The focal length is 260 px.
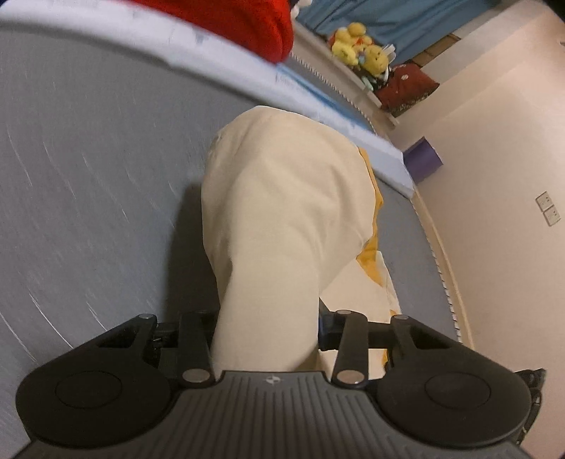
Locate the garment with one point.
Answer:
[283, 212]

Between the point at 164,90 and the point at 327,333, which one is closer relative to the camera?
the point at 327,333

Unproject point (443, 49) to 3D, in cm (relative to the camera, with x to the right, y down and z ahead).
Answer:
(135.3, -149.9, 138.4)

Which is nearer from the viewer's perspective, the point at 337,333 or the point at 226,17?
the point at 337,333

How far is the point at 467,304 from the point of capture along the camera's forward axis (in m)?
1.07

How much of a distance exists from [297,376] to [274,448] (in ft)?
0.08

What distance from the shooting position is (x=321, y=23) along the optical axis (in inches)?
54.62

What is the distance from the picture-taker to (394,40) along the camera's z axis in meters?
1.50

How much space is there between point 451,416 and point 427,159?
63.36 inches

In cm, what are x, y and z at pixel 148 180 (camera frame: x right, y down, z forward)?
(-14.0, -6.2, 26.4)

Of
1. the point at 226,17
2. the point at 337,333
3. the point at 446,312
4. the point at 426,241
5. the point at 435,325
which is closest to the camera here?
the point at 337,333

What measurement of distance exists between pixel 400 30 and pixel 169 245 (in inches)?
90.66

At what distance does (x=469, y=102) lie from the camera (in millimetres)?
1229

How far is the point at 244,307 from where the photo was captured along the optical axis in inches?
3.85

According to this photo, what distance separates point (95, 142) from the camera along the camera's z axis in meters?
0.23

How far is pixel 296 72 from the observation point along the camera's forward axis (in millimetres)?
852

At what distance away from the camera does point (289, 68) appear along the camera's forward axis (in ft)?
2.72

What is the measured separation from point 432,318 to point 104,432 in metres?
0.81
